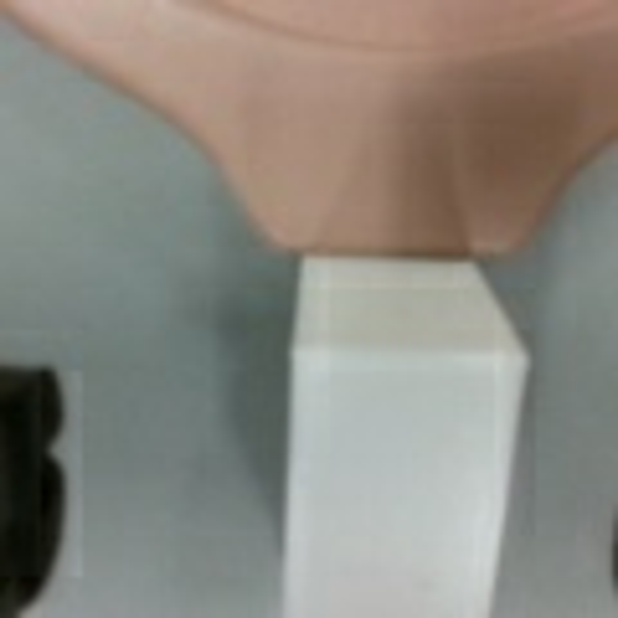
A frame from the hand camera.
For the spot at pixel (x=517, y=332) and the spot at pixel (x=393, y=275), how much farther from the camera is the first, in mm? A rough figure will do.
27 mm.

Please determine how far apart the spot at pixel (x=393, y=275) and the spot at pixel (x=213, y=496) are. (in mm) A rough figure will do.
54 mm.

Determine whether the spot at pixel (x=213, y=496) is positioned farther from the camera than the spot at pixel (x=270, y=43). Write 1 for yes and 0 for no.
1

what is distance of the spot at pixel (x=414, y=491) to the camera
(in mm) A rough figure will do.
67 mm.

How far from the camera would you say the spot at pixel (x=136, y=33) is, in mm? A rough figure will do.
79 mm.

Find the real distance, not the image one, between the spot at pixel (x=414, y=491) and the spot at pixel (x=136, y=33). (in mm) A rough figure will do.
52 mm.

In this picture, how far from the camera is the spot at pixel (x=414, y=507), in mm? A rough figure will do.
68 mm.

